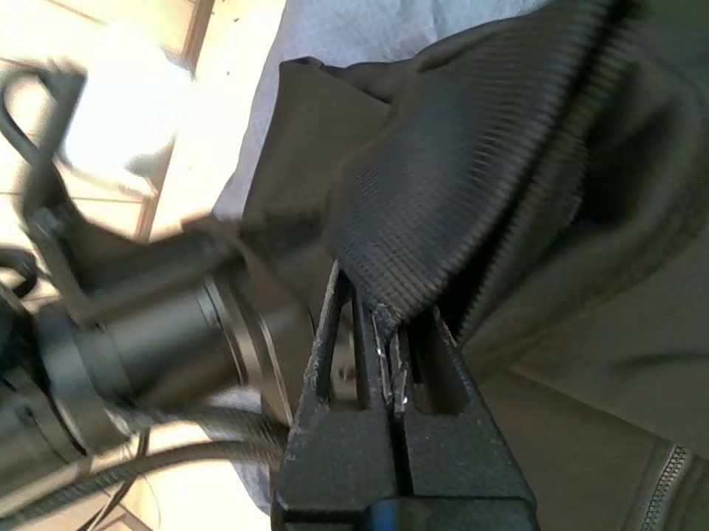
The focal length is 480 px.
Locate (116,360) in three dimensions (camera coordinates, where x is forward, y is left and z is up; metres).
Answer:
(0.160, 0.083, -0.033)

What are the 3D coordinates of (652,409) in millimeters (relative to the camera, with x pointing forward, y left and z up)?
(249, -155, -75)

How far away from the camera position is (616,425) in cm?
26.2

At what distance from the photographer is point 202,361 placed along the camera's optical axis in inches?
6.48

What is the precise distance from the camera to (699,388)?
0.239m

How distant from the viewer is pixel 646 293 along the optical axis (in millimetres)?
249

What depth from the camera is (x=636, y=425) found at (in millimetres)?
258

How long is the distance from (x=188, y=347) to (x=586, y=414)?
8.79 inches

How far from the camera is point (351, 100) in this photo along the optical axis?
310 millimetres

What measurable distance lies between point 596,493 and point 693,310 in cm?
11.5

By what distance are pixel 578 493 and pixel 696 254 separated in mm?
147

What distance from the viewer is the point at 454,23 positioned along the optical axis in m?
0.289

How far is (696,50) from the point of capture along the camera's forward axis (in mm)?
222

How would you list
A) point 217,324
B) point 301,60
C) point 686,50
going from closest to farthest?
point 217,324 → point 686,50 → point 301,60

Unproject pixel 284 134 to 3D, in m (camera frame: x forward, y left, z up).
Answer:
(0.337, 0.050, 0.094)

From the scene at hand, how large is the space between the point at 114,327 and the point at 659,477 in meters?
0.277

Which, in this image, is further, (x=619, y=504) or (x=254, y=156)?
(x=254, y=156)

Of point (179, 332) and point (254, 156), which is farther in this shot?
point (254, 156)

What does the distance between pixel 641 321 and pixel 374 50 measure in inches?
9.02

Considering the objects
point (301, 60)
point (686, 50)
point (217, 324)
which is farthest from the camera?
point (301, 60)

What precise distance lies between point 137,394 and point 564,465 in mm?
238

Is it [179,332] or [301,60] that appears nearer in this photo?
[179,332]

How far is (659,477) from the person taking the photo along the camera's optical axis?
253 millimetres
